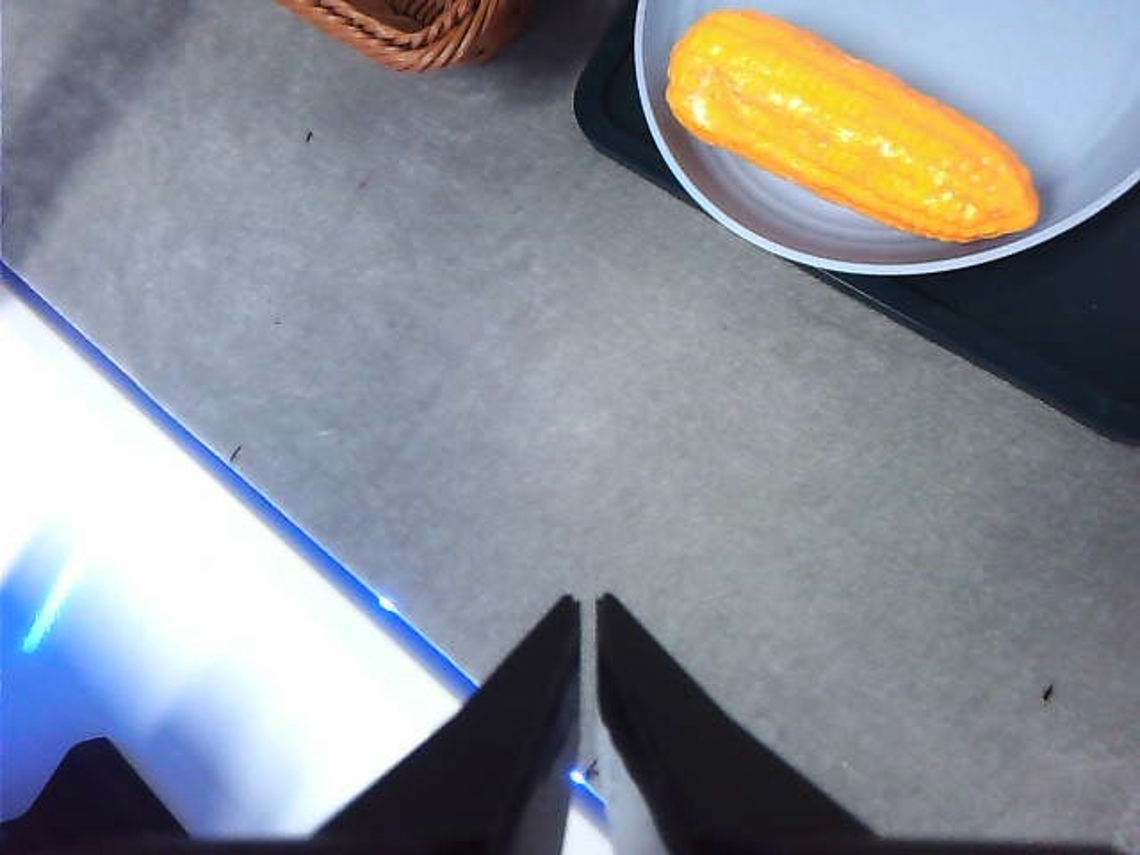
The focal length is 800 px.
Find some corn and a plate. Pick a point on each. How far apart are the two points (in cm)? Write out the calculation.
Corn: at (770, 93), depth ≈ 27.4 cm
Plate: at (1042, 70), depth ≈ 28.8 cm
Gap in the image plane ≈ 10.2 cm
Depth gap = 28.8 − 27.4 = 1.4 cm
Total distance = √(gap in the image plane² + depth gap²) = √(10.2² + 1.4²) = 10.3 cm
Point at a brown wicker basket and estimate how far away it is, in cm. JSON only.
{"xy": [405, 34], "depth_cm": 30.9}
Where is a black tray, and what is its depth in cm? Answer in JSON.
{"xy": [1046, 316], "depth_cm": 27.9}
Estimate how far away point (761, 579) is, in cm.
29.9
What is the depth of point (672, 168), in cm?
30.8
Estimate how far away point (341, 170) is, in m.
0.389
